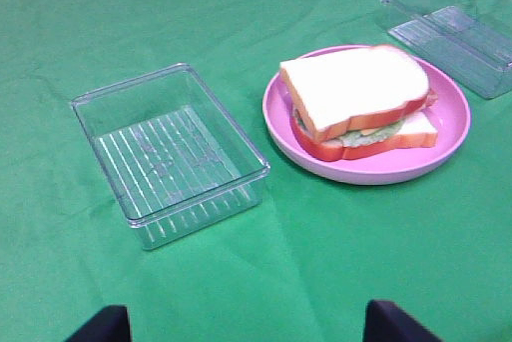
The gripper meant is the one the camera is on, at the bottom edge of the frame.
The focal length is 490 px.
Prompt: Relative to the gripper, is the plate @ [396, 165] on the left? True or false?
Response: false

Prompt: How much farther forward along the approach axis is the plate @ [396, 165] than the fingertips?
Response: about 0.372 m

